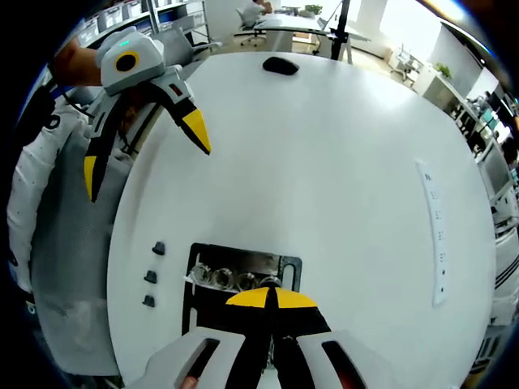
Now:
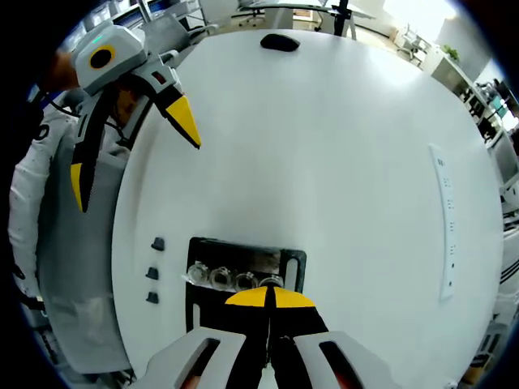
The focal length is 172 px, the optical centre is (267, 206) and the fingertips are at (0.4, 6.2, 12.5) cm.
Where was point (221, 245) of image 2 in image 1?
[225, 248]
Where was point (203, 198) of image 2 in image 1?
[205, 206]
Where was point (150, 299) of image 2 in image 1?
[146, 302]
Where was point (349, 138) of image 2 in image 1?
[343, 154]
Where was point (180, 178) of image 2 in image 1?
[184, 185]
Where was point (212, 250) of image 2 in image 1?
[216, 252]
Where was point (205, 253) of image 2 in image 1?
[207, 254]
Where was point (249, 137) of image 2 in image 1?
[250, 150]
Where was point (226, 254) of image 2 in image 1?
[229, 256]
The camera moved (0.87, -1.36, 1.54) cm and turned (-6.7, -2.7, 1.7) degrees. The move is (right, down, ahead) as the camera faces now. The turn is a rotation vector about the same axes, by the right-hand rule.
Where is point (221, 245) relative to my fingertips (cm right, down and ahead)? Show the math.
Same point in image 1: (225, 248)
Lens distortion: small
Corrected for the turn = (225, 248) rotated by (6.7, 2.7, -1.7) degrees = (235, 228)
Disparity in y = 228 - 245 = -17 px
Pixels from centre = 228 - 206 = 22 px
Depth = (focal length × move down - pixels from centre × move ahead) / disparity = (172 × (-1.36) - 22 × 1.54) / (-17) = (-233.92 - 33.88) / (-17) = -267.8 / (-17) = 15.8 cm
Right of the camera ≈ -4.4 cm
Down from the camera ≈ 3.8 cm
From the fingertips = (right, down, depth) - fingertips = (-4.4, 3.8, 15.8) - (0.4, 6.2, 12.5) = (-4.8, -2.4, 3.3) cm
Between the fingers? no
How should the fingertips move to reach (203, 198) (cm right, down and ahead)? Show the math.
Same point in image 1: (205, 206)
Lens distortion: too large to triangulate
Estimated depth ≈ 20.6 cm
Right of the camera ≈ -8.1 cm
Down from the camera ≈ -1.0 cm
From the fingertips = (right, down, depth) - fingertips = (-8.1, -1.0, 20.6) - (0.4, 6.2, 12.5) = (-8.5, -7.2, 8.1) cm
Between the fingers? no
